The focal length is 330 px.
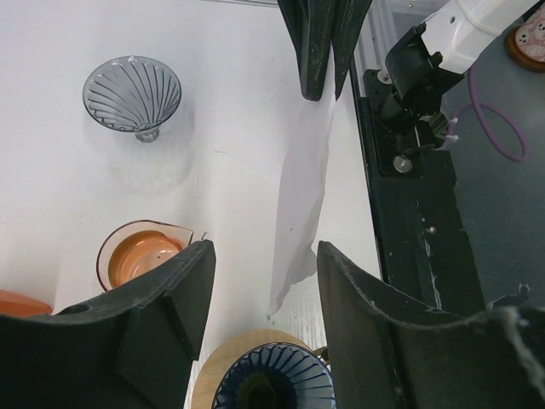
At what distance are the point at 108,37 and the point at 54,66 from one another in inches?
3.60

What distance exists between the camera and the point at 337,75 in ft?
0.520

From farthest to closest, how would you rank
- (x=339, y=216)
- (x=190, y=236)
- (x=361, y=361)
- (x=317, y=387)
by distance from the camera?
1. (x=339, y=216)
2. (x=190, y=236)
3. (x=317, y=387)
4. (x=361, y=361)

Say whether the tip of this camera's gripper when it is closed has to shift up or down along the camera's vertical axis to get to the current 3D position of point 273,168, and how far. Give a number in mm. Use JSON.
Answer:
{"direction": "up", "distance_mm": 71}

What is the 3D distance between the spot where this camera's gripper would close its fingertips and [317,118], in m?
0.068

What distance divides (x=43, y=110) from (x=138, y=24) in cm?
20.4

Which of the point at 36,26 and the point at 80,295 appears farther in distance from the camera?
the point at 36,26

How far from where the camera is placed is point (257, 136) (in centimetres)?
48.5

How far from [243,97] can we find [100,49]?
0.230m

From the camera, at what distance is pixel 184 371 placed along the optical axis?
3.95 inches

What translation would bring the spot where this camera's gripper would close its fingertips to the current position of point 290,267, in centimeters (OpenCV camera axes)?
(1.1, 1.1, 0.3)

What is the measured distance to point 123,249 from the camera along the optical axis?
0.307 meters

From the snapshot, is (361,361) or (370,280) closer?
(361,361)

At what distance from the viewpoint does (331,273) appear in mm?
105

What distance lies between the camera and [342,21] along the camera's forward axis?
0.482ft

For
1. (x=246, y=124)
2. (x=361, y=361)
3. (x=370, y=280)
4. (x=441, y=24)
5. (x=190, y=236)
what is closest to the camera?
(x=361, y=361)

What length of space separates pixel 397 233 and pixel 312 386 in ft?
0.869

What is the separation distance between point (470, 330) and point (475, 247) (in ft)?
1.671

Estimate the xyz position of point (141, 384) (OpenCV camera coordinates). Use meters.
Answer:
(-0.029, 0.038, 0.071)

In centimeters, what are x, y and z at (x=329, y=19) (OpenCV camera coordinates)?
(2.3, -8.3, 14.6)

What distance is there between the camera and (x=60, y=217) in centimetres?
40.4

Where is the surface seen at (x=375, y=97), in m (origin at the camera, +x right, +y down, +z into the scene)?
(0.162, -0.179, 0.539)

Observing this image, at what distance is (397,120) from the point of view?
1.602ft

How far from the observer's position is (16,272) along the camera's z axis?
375mm

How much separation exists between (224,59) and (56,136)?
0.269 metres

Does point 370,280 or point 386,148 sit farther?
point 386,148

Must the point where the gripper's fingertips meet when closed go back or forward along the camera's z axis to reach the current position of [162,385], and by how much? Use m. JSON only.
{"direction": "back", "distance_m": 0.068}
